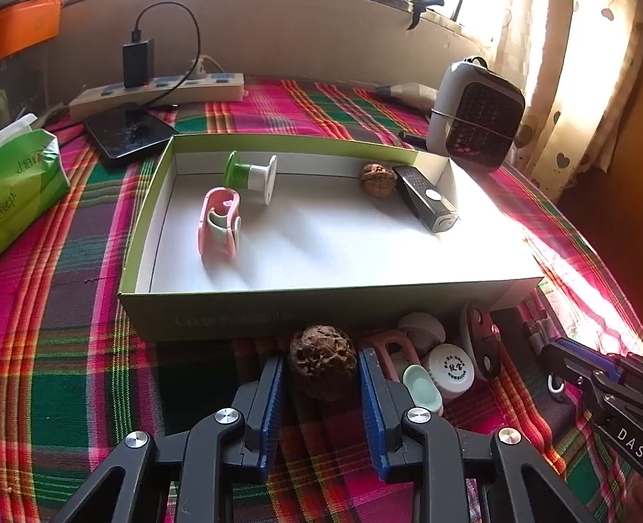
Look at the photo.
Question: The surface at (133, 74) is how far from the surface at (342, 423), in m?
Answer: Approx. 0.451 m.

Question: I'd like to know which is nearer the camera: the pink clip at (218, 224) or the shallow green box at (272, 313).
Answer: The shallow green box.

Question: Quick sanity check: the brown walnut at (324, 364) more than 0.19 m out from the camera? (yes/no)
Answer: No.

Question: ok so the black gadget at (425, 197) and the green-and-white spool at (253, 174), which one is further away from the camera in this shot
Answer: The black gadget.

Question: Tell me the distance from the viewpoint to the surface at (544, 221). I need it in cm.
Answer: Approx. 32.1 cm.

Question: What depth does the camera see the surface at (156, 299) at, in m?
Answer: Approx. 0.103 m.

